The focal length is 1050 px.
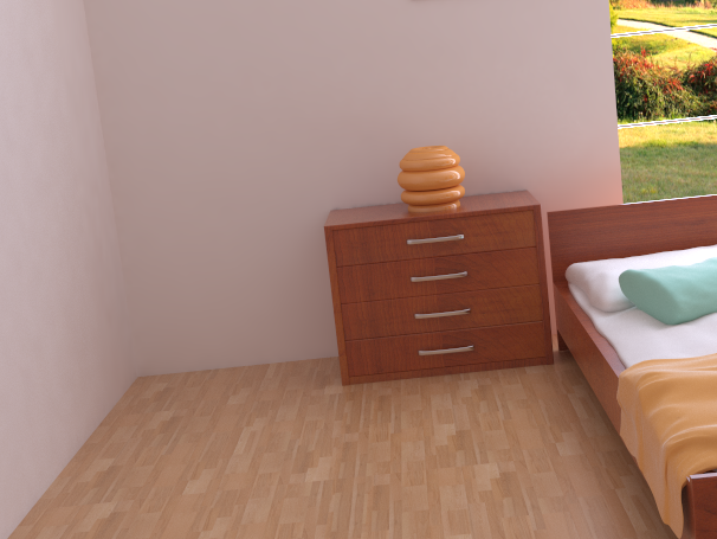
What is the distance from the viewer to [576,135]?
423cm

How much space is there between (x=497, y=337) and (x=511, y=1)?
1337 millimetres

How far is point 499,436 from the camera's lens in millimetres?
3341

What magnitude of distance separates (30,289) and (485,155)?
1.86 metres

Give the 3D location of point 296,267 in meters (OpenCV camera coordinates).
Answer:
(-0.26, -0.01, 4.38)

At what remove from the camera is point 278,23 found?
4.18 metres

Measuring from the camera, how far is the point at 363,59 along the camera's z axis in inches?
165

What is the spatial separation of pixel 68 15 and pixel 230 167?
2.79ft

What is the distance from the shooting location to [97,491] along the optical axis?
3.31 metres

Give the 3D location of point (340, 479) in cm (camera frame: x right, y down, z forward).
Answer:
(-5, 62, 316)

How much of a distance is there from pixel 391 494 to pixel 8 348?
3.93 ft

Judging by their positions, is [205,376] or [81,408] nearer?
[81,408]

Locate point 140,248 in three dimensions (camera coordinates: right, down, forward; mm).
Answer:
(-899, -90, 4388)

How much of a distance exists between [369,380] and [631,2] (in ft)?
10.8

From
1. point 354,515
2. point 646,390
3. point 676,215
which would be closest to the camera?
point 646,390

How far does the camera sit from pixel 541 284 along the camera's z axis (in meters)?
3.94

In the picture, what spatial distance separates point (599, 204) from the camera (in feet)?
14.0

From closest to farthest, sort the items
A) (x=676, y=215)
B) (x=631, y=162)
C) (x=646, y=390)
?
(x=646, y=390) < (x=676, y=215) < (x=631, y=162)

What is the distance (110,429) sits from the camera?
3870mm

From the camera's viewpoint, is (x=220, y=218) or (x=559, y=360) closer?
(x=559, y=360)

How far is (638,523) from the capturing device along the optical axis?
8.69 ft

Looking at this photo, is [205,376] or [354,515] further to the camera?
[205,376]

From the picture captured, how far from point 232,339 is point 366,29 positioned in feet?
4.59
